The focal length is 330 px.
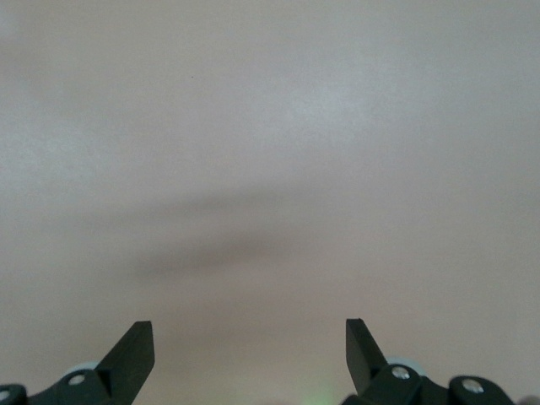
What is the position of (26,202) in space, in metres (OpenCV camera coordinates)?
(-0.474, -0.002, 0.624)

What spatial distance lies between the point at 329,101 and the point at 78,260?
57.2cm

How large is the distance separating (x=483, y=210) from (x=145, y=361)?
0.66 m

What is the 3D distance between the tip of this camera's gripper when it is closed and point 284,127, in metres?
0.47

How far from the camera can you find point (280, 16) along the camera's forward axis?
1.829 feet

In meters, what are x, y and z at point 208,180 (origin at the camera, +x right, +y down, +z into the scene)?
(-0.118, -0.044, 0.611)

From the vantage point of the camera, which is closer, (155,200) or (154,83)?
(154,83)

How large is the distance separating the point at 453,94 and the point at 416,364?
1.764 feet

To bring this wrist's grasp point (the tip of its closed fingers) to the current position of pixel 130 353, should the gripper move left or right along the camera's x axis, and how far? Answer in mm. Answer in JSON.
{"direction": "left", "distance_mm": 45}

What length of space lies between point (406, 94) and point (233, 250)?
16.84 inches

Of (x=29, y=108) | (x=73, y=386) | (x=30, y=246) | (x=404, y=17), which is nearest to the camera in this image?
(x=73, y=386)

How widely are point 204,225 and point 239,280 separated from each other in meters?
0.13

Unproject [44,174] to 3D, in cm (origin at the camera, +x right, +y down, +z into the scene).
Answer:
(-43.2, -5.6, 61.3)

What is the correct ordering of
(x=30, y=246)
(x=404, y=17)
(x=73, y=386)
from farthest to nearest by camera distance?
(x=30, y=246) → (x=404, y=17) → (x=73, y=386)

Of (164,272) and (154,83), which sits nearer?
(154,83)

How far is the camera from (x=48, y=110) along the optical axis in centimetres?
59.1

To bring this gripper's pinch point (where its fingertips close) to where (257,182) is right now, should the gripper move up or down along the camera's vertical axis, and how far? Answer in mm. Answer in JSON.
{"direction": "up", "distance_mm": 99}

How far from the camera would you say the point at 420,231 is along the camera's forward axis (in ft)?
2.04

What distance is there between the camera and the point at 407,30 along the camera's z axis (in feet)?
1.83

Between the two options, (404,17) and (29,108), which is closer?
(404,17)

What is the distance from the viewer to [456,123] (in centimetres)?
58.6

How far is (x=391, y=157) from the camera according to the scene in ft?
1.97

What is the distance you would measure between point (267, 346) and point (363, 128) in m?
0.47

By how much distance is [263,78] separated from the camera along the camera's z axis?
576mm

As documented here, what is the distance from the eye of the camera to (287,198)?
0.61 m

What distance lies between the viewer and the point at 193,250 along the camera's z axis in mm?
637

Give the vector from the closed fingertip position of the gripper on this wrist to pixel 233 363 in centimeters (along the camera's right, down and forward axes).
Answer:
(-7.1, 27.4, 51.7)
